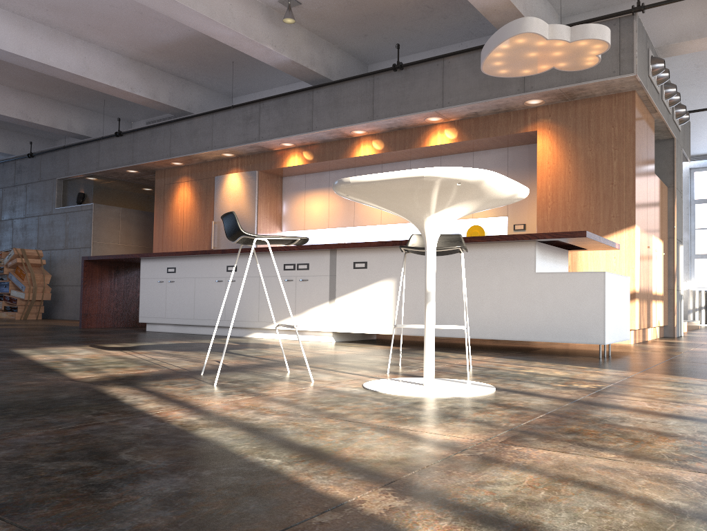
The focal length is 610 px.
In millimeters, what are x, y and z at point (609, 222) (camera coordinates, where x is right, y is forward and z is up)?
(2494, 6637, 614)

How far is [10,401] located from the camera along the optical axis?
231 cm

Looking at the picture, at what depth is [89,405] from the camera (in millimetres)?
2246

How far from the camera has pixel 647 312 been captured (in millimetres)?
7051

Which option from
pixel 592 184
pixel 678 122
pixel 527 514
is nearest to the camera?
pixel 527 514

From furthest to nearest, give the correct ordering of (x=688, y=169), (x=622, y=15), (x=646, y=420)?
1. (x=688, y=169)
2. (x=622, y=15)
3. (x=646, y=420)

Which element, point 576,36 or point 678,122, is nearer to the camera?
point 576,36

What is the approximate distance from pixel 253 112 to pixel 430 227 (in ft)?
22.5

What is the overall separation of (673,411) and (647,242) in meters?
5.26

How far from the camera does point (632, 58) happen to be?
6119 mm

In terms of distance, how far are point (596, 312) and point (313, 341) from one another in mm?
2741

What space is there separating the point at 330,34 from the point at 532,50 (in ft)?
11.8

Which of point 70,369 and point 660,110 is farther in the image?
point 660,110

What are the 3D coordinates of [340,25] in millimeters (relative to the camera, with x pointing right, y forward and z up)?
(-514, 7906, 3267)

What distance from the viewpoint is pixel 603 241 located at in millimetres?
5007

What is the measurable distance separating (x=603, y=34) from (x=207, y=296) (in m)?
4.85

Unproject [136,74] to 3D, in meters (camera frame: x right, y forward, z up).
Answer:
(-3.65, 9.17, 3.06)

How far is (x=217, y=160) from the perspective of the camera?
33.2 ft

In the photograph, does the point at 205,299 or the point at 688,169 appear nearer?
the point at 205,299

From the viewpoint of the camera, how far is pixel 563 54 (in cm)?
551

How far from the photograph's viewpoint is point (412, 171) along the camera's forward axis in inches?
99.2

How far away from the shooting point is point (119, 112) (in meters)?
11.7

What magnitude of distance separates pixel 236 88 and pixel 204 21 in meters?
3.59
